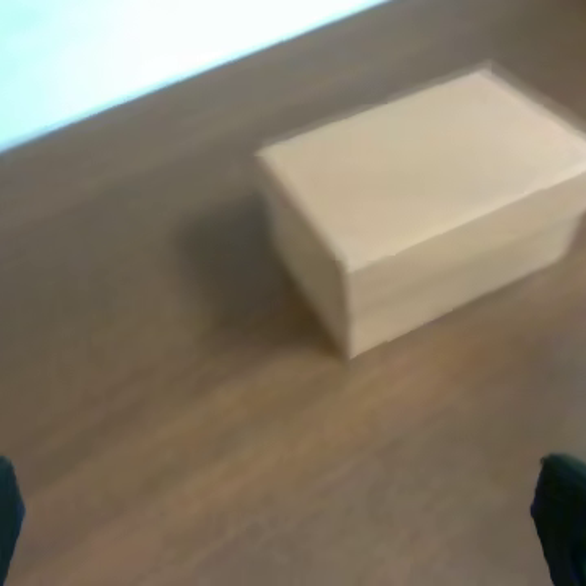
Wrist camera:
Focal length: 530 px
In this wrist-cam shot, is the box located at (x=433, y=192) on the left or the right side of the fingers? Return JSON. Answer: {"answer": "right"}
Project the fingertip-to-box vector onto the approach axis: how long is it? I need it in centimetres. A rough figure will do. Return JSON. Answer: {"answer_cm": 25}
